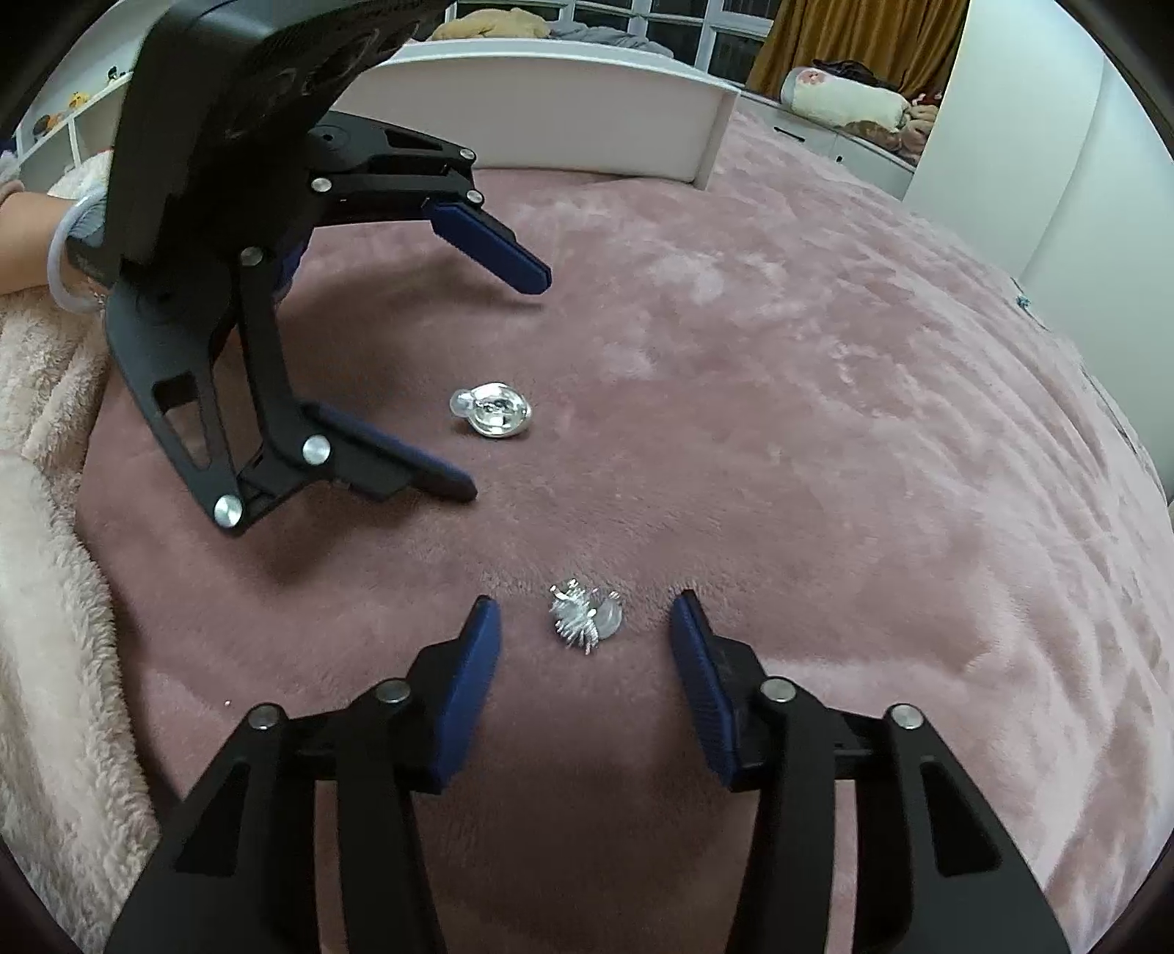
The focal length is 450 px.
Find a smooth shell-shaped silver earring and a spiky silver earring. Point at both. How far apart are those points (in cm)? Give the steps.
Smooth shell-shaped silver earring: at (496, 409), depth ≈ 15.1 cm
Spiky silver earring: at (585, 615), depth ≈ 11.8 cm
Offset in the image plane ≈ 6.8 cm
Depth offset = 15.1 − 11.8 = 3.3 cm
Straight-line distance = √(offset in the image plane² + depth offset²) = √(6.8² + 3.3²) = 7.6 cm
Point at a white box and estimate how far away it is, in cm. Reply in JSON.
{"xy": [558, 118], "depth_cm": 24.3}
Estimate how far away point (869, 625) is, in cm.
11.3
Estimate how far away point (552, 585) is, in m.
0.123
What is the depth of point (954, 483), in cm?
14.7
